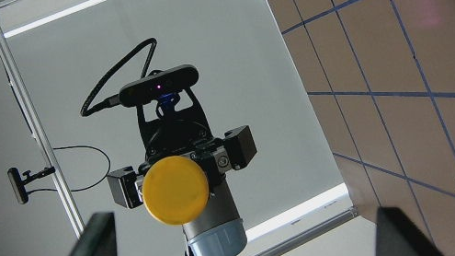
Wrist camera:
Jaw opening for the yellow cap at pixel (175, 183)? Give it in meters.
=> Approximately 0.038 meters
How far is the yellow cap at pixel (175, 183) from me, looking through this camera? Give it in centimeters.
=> Approximately 24.8 centimeters
